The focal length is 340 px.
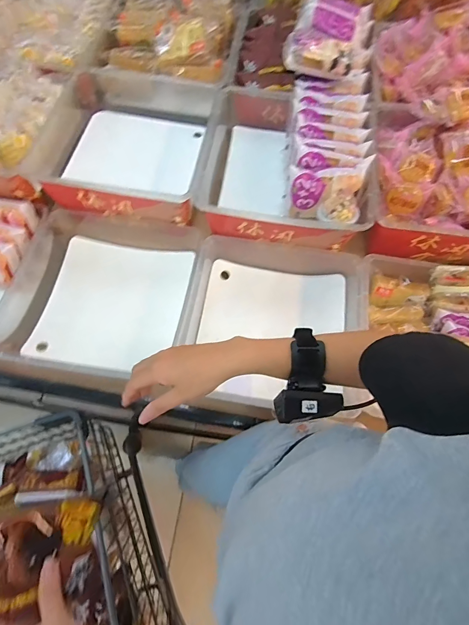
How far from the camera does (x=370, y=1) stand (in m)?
0.73

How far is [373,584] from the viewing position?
16.0 centimetres

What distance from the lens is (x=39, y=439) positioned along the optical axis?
2.339 feet

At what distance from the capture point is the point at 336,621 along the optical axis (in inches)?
6.59

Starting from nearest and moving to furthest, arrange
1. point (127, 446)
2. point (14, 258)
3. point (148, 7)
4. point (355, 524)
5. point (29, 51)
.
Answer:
point (355, 524), point (14, 258), point (29, 51), point (148, 7), point (127, 446)

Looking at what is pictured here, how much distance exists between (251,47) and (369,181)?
414 mm

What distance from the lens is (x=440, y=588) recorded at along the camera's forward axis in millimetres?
142

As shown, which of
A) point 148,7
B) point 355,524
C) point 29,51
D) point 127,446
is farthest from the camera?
point 127,446

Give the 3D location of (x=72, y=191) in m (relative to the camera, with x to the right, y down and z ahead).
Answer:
(-0.287, -0.215, 0.606)

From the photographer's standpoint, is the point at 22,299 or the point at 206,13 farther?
the point at 206,13

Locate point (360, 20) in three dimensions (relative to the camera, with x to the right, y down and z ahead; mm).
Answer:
(263, -608, 712)

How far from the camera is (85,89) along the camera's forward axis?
0.74 meters

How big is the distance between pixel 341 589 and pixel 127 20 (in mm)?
1030

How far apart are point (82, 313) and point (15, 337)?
0.409ft

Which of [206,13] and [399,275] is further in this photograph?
[206,13]

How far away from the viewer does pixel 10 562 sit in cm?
30.5

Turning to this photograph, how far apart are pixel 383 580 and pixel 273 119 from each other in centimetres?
78.2

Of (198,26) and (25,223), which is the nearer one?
(25,223)

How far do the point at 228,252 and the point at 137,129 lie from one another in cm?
32.9

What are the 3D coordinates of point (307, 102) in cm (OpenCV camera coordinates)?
(13.8, -39.5, 64.4)

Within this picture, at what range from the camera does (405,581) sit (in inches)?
5.98

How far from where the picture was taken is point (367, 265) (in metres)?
0.63

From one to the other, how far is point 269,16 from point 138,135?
39.4 centimetres
